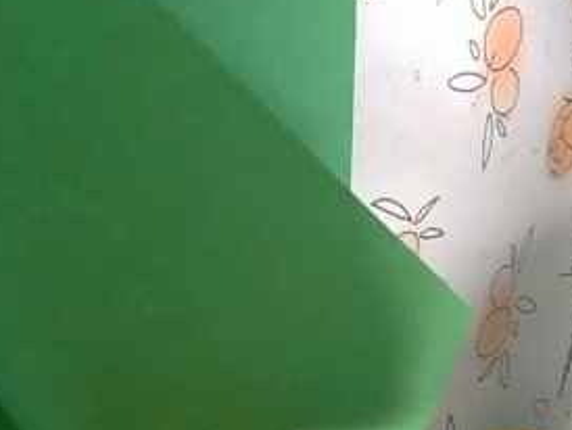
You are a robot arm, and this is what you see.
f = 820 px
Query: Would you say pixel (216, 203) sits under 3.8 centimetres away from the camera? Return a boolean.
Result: False
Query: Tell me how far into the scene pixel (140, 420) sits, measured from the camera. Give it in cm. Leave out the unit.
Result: 8.8
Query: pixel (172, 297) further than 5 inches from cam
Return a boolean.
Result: False
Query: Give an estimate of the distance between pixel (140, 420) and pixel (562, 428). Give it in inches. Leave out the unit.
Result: 6.1
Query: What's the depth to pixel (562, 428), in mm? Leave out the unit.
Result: 211
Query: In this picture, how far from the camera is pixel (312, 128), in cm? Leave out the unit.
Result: 11.2
